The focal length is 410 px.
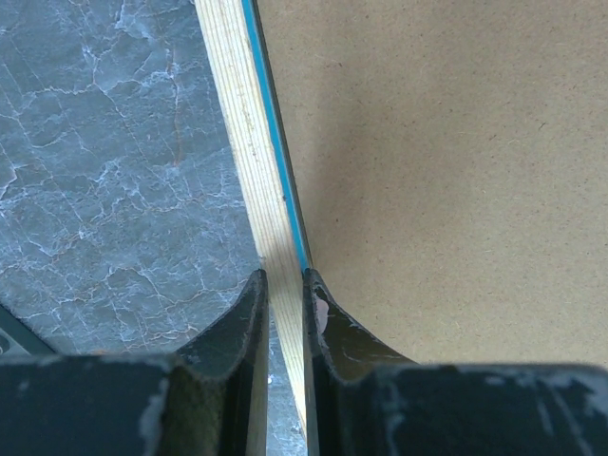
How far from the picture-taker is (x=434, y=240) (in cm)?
15.2

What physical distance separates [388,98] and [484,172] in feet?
0.137

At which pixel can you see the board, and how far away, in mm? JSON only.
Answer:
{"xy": [491, 161], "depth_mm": 140}

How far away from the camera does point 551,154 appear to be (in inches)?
5.34

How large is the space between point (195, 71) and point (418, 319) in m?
0.127

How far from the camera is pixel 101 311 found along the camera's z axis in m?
0.192

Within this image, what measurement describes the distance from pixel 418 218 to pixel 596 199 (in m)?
0.057

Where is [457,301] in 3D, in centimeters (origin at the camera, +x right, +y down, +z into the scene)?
(5.9, 2.8, 15.9)

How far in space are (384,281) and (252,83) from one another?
8.8 centimetres

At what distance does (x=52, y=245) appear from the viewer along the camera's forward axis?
0.601 feet

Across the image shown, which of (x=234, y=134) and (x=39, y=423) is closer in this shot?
(x=39, y=423)

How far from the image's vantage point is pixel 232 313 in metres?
0.102

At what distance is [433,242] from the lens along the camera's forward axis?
15.3 centimetres

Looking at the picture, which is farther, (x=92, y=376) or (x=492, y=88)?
(x=492, y=88)

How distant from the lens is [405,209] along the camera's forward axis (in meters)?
0.150

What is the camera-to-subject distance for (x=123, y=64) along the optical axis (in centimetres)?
14.9

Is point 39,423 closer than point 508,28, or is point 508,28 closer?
point 39,423

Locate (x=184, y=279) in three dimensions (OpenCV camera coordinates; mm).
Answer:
(-52, 23, 178)
